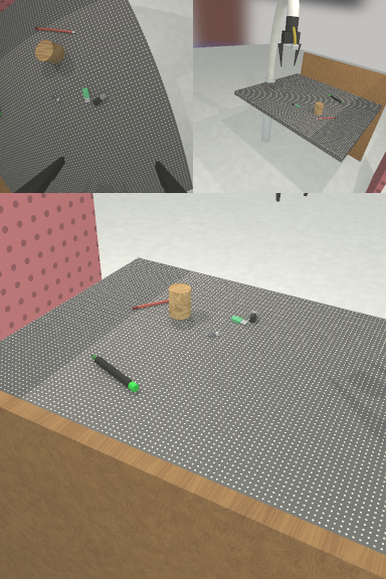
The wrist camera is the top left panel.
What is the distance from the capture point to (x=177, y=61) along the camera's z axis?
34.48 inches

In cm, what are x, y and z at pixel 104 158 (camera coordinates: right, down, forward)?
(1.8, 17.0, 38.8)

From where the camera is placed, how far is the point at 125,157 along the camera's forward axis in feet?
1.232

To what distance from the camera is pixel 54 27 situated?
372 mm

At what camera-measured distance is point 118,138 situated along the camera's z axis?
372mm

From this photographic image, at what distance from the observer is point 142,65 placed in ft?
1.109

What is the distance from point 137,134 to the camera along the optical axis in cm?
36.1

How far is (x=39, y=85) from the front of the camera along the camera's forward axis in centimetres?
40.0

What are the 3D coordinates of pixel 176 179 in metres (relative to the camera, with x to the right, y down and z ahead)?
(0.230, 0.251, 0.354)

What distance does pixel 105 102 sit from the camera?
368 millimetres

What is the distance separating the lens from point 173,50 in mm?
872

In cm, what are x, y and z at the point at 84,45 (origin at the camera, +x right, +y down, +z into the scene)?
(-3.2, -12.6, 36.1)
